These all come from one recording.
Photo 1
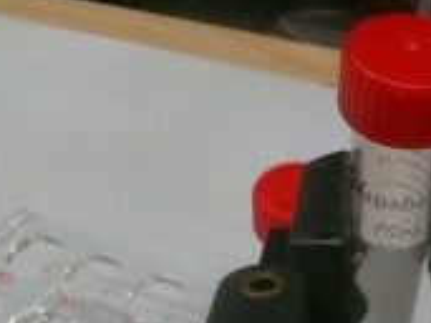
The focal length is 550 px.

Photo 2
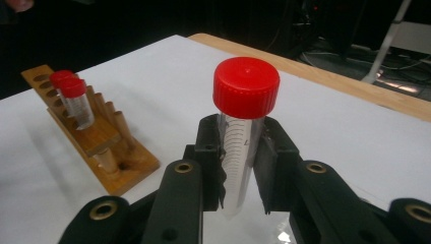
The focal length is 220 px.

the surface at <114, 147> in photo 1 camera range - 0.371 m
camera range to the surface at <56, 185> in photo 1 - 0.347 m
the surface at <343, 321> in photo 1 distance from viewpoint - 0.075 m
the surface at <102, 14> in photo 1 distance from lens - 0.597 m
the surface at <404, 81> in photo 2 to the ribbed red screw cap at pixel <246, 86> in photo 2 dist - 1.929 m
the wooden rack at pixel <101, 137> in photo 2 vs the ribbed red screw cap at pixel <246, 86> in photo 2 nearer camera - The ribbed red screw cap
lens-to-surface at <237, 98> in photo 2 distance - 0.058 m
